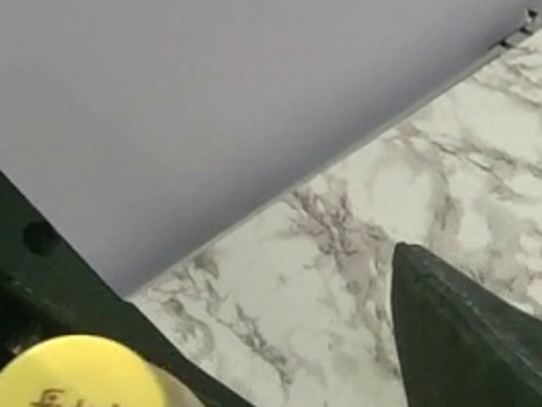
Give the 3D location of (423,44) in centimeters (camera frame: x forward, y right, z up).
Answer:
(89.7, 16.9, 17.7)

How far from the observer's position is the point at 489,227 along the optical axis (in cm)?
76.2

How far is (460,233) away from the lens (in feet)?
2.51

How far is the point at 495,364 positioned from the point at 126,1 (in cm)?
62.6

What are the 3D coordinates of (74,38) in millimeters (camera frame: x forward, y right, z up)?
(664, -166, 139)

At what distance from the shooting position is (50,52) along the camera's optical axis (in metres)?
0.66

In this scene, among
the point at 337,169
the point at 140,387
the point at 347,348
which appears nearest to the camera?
the point at 140,387

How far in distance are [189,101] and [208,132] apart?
0.05 metres

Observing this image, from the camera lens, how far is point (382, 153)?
0.85 m

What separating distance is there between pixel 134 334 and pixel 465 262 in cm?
59.0

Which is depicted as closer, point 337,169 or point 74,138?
point 74,138

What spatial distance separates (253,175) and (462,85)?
24.9 centimetres

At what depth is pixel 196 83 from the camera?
0.76m

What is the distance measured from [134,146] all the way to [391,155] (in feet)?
0.89

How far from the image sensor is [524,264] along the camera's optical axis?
727 mm

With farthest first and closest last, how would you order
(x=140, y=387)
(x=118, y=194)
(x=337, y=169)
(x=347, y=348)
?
(x=337, y=169), (x=118, y=194), (x=347, y=348), (x=140, y=387)

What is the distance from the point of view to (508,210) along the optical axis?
0.77 m

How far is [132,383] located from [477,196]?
0.69 meters

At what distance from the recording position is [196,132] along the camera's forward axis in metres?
0.79

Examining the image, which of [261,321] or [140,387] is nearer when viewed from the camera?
[140,387]

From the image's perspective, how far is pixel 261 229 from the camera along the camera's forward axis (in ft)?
2.73

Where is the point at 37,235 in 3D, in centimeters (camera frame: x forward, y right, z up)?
(19.3, -5.7, -0.8)

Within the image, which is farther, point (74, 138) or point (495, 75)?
point (495, 75)
